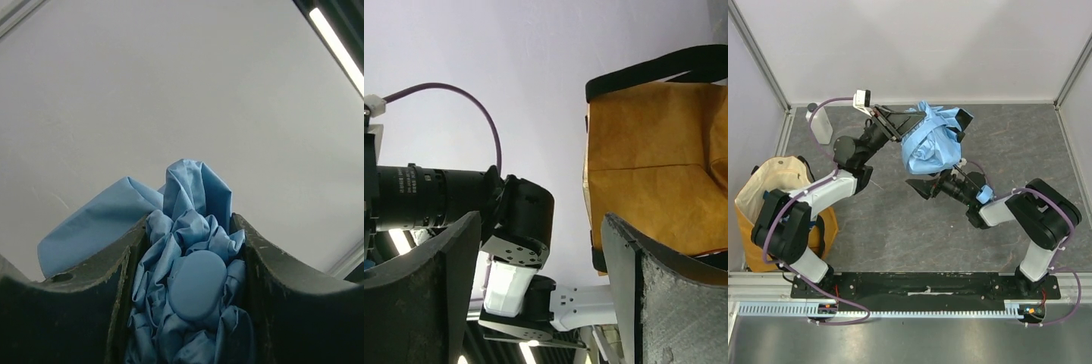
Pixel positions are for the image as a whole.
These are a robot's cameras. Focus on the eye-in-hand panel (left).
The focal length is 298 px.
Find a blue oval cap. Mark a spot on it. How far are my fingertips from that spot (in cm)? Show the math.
Where the fingertips would meet: at (193, 222), depth ≈ 14.9 cm
Blue oval cap: at (196, 282), depth ≈ 9.1 cm
Forward = object depth - fingertip depth = 9.1 - 14.9 = -5.8 cm
Right of the fingertips ≈ 0.2 cm
Down from the fingertips ≈ 1.1 cm
Distance = √(forward² + right² + down²) = √((-5.8)² + 0.2² + 1.1²) = 5.9 cm
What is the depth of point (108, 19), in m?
0.668
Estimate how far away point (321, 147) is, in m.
0.788
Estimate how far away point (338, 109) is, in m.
0.774
